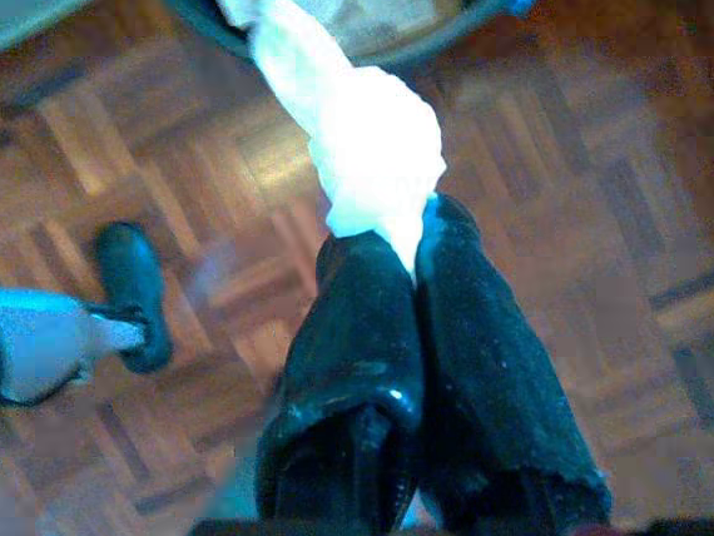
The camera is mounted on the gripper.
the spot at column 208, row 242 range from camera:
66.2 cm
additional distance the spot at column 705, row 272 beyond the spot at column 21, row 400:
30.4 cm
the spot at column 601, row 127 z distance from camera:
61.9 cm
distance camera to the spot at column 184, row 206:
65.5 cm
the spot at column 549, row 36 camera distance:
60.4 cm
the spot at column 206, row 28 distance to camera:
36.3 cm
